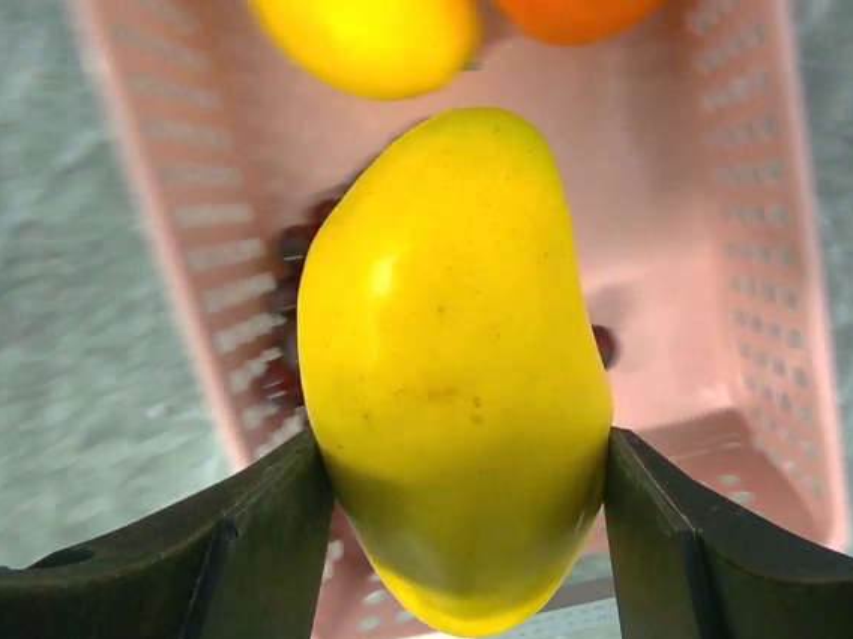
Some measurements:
width across the yellow oblong fruit: 55 mm
deeper of the pink basket and the yellow oblong fruit: the pink basket
the yellow oblong fruit len: 99 mm
